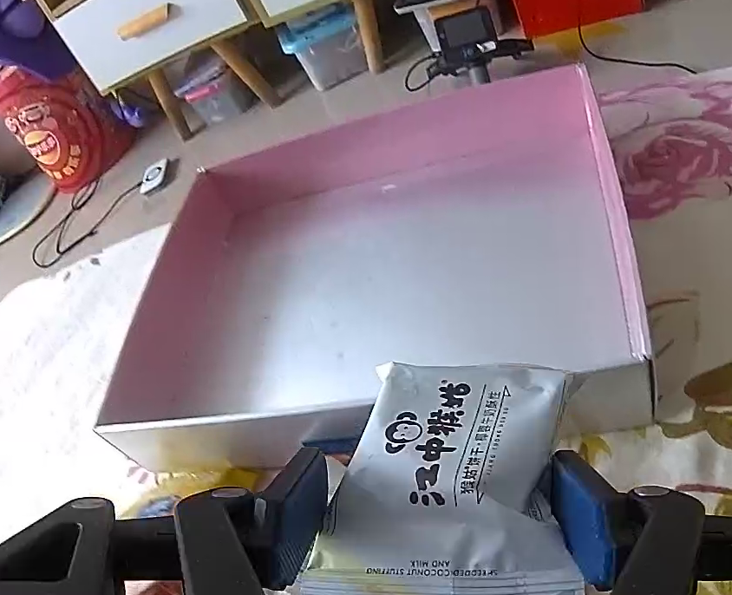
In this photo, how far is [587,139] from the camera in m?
0.34

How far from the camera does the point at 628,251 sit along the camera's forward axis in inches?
9.11

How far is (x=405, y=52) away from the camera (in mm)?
1180

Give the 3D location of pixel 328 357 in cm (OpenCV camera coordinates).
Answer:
(-1.9, 3.0, 31.9)

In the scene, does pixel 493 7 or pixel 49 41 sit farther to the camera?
pixel 49 41

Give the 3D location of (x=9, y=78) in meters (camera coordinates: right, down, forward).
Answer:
(-0.819, -0.489, 1.239)

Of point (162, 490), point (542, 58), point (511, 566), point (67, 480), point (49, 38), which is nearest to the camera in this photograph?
point (511, 566)

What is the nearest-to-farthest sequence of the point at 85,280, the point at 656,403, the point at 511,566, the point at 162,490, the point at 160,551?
1. the point at 160,551
2. the point at 511,566
3. the point at 656,403
4. the point at 162,490
5. the point at 85,280

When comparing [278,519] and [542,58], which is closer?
[278,519]

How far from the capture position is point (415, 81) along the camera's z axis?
1.11 metres

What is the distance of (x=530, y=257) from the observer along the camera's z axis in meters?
0.31

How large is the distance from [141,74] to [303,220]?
958mm

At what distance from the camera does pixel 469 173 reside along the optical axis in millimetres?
365

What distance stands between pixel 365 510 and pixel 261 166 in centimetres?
30.8

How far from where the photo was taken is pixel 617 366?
0.665 feet

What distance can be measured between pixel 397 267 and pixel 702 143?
180 millimetres

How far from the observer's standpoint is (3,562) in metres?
0.07

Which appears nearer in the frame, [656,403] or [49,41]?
[656,403]

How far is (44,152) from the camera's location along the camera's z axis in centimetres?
136.8

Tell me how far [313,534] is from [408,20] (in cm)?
118.9

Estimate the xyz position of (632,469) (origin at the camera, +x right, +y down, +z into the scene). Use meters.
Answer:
(0.098, 0.065, 0.220)

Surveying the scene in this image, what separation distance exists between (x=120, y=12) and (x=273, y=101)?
1.194 ft

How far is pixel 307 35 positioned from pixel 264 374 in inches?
38.11
